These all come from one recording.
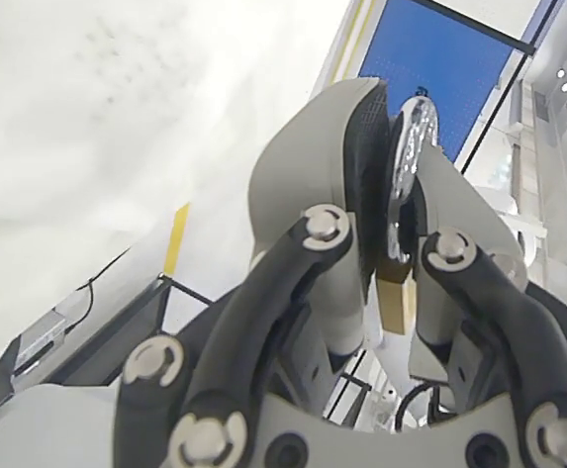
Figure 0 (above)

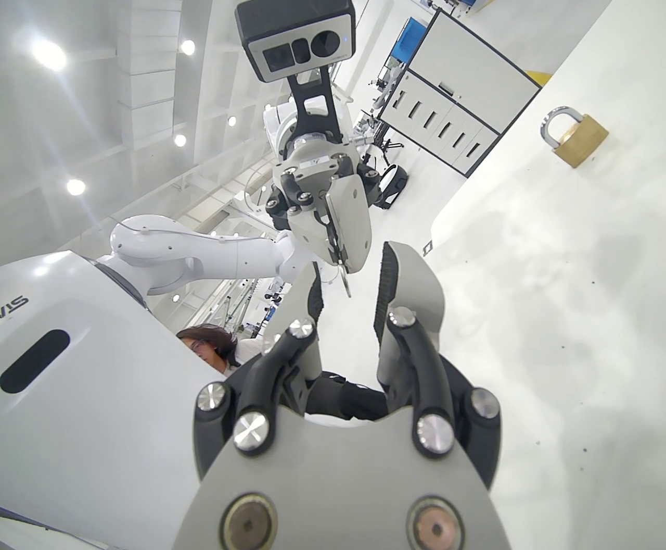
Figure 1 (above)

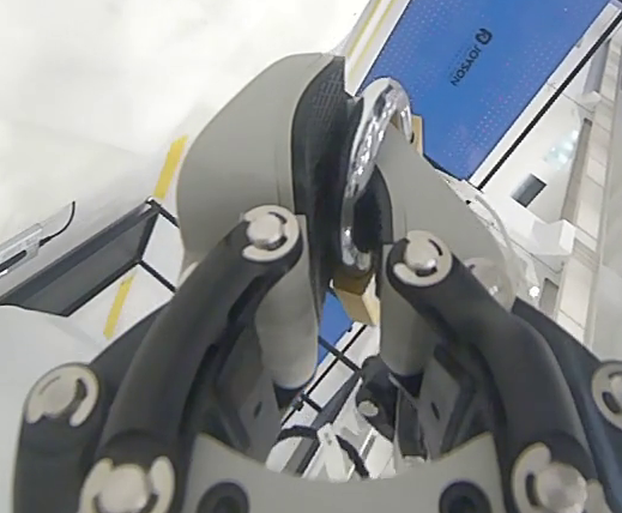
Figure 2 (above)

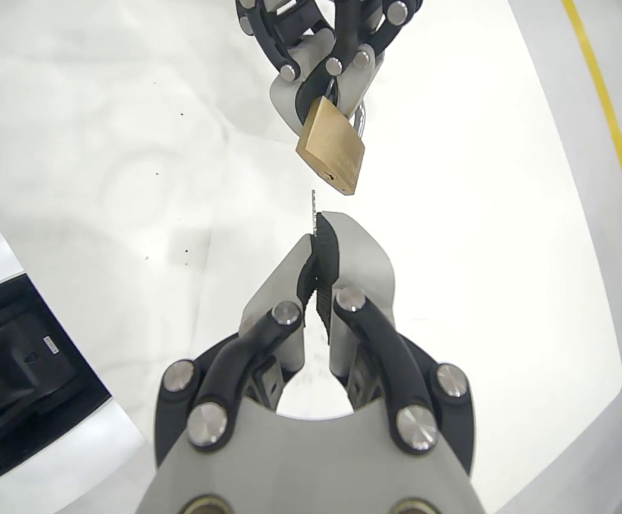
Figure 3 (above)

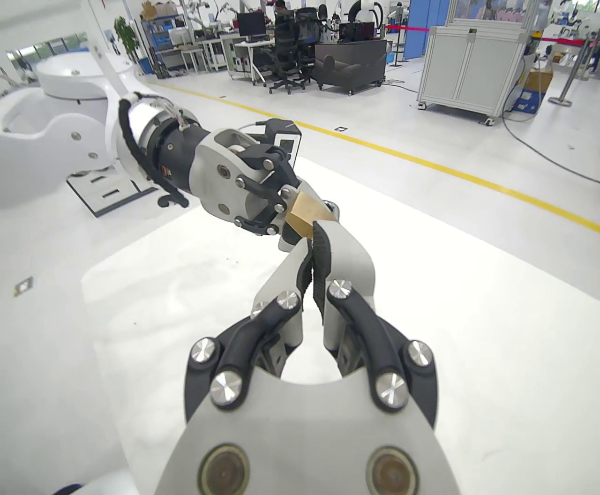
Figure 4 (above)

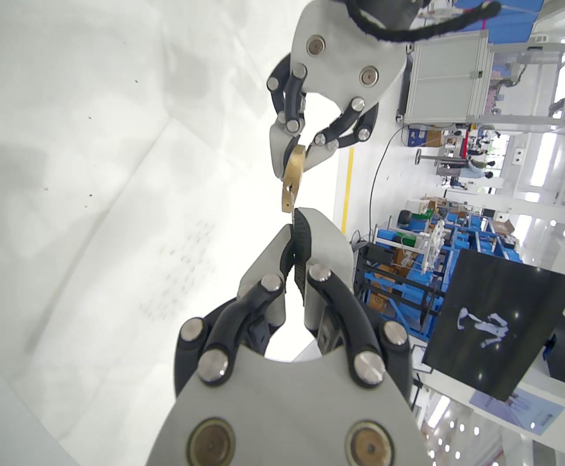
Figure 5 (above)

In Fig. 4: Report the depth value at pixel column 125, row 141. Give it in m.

0.17 m

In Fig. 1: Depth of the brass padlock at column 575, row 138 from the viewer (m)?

0.24 m

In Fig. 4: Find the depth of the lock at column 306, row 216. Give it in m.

0.17 m

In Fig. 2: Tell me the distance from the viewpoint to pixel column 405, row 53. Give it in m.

3.47 m

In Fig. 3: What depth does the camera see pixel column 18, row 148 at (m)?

0.21 m

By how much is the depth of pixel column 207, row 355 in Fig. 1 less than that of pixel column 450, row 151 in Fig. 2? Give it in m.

2.57 m

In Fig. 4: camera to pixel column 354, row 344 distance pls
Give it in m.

0.08 m

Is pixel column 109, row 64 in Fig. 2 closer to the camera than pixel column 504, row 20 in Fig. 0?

yes

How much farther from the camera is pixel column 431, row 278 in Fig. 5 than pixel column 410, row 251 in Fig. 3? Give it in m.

2.55 m

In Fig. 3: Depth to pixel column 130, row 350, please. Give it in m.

0.26 m

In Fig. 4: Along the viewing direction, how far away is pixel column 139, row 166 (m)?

0.18 m

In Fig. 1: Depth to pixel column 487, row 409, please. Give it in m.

0.06 m

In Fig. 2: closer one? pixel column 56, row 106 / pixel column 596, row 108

pixel column 56, row 106

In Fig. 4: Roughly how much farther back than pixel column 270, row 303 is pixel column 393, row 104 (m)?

2.93 m

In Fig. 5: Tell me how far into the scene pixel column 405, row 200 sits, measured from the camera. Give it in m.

4.17 m

